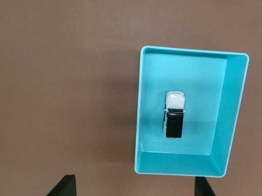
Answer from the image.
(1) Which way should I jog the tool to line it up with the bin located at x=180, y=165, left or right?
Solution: right
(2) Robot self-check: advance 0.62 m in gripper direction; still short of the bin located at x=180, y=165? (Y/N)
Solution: N
